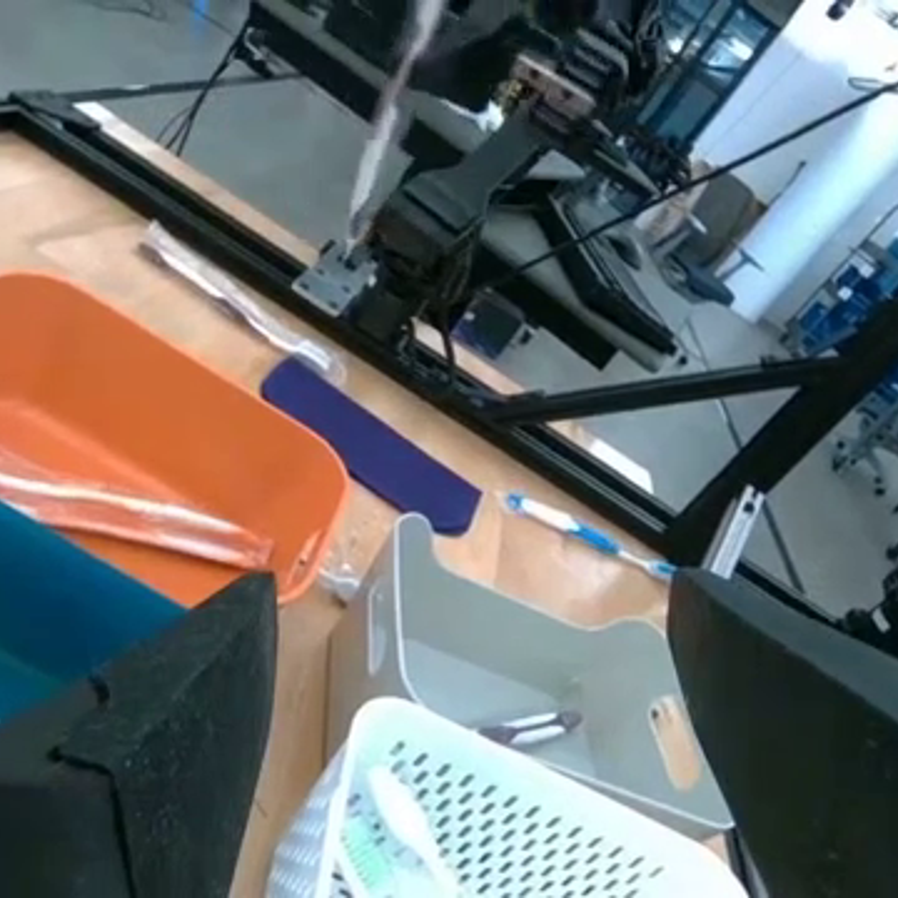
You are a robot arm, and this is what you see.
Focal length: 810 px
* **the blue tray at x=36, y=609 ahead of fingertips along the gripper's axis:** 181 mm
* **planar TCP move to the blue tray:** Left: 152 mm, down: 109 mm
